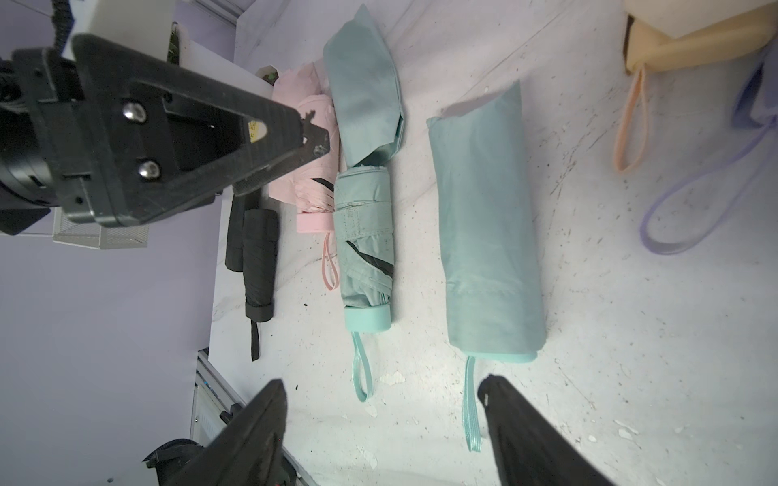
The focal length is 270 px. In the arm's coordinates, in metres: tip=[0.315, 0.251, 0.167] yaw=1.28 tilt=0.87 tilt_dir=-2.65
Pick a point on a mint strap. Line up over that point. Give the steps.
Mint strap: at (360, 358)
Going straight down, the gripper lands at: (494, 338)
Gap right in the picture ≈ -0.165 m
Gap up in the picture ≈ -0.052 m
Picture right, in the arm's axes = (cos(yaw), sin(yaw)) = (cos(1.28), sin(1.28)) = (0.287, 0.958)
Picture up, in the arm's axes = (-sin(yaw), cos(yaw)) = (-0.958, 0.287)
Move = gap right × picture right + gap up × picture up = -0.165 × (0.287, 0.958) + (-0.052) × (-0.958, 0.287) = (0.002, -0.173) m
New position = tip + move = (0.315, 0.251) + (0.002, -0.173) = (0.317, 0.078) m
Length of the move = √(0.002² + (-0.173)²) = 0.173 m
Already lined up (within 0.02 m)? 0.173 ≥ 0.02, so no
